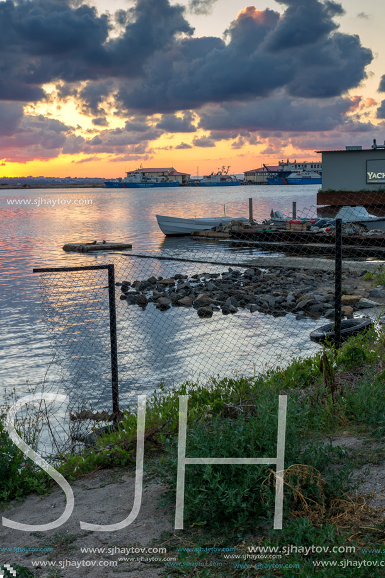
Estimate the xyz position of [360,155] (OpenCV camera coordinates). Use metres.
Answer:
(12.23, -9.71, 36.97)

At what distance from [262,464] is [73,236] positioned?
49451 millimetres

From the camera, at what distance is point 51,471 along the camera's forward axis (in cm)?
473

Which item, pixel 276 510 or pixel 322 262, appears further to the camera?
pixel 322 262

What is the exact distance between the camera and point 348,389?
19.0ft

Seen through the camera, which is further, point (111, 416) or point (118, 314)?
point (118, 314)

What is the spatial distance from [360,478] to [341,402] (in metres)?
1.49

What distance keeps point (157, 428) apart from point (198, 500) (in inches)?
67.2

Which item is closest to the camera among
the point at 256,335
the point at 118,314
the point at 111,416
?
the point at 111,416

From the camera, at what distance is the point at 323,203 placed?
3762 cm

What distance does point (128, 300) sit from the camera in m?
18.6

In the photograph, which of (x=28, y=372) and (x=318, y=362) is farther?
(x=28, y=372)

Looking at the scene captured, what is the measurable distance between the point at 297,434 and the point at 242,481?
1.28m

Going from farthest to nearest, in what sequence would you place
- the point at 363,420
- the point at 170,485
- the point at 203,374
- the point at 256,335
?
1. the point at 256,335
2. the point at 203,374
3. the point at 363,420
4. the point at 170,485

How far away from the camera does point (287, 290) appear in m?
18.4

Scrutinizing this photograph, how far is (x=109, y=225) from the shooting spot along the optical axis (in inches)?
2520

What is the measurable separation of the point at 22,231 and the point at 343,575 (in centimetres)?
6172

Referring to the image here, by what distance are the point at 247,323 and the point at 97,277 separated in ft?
38.7

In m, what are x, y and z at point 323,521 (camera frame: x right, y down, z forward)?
(0.91, 1.62, 3.54)

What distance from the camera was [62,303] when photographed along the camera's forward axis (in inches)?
725

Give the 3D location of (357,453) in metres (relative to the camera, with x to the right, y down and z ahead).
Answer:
(1.47, 1.47, 4.54)

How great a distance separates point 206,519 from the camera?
374 centimetres

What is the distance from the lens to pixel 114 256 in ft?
104
